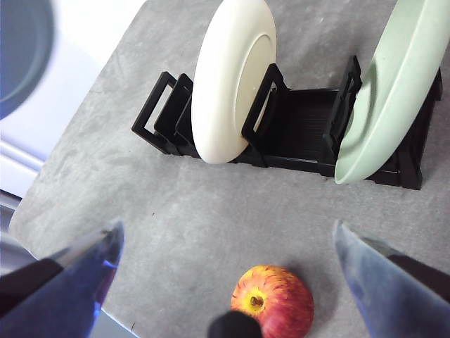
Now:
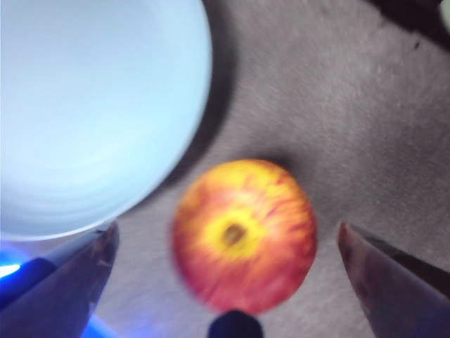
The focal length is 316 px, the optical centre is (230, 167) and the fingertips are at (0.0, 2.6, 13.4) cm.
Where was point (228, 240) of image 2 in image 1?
[252, 304]
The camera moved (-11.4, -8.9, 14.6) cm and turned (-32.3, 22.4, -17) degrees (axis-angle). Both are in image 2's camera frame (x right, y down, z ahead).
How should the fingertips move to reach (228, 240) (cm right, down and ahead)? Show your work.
Same point in image 1: (252, 304)
Lens distortion: small
Corrected for the turn = (252, 304) rotated by (32.3, -22.4, 17) degrees = (111, 102)
Parallax in y = 102 − 240 = -138 px
Pixels from centre = 102 − 167 = -65 px
Depth = (focal length × move down − pixels from centre × move ahead) ÷ parallax = (316 × (-8.9) − (-65) × 14.6) ÷ (-138) = (-2812.4 − (-949)) ÷ (-138) = -1863.4 ÷ (-138) = 13.5 cm
Right of the camera = (x − centre x) × depth ÷ focal length = (228 − 230) × 13.5 ÷ 316 = -0.1 cm
Down from the camera = (y − centre y) × depth ÷ focal length = (240 − 167) × 13.5 ÷ 316 = 3.1 cm
From the fingertips = (right, down, depth) − fingertips = (-0.1, 3.1, 13.5) − (0.0, 2.6, 13.4) = (-0.1, 0.5, 0.1) cm
Between the fingers? yes
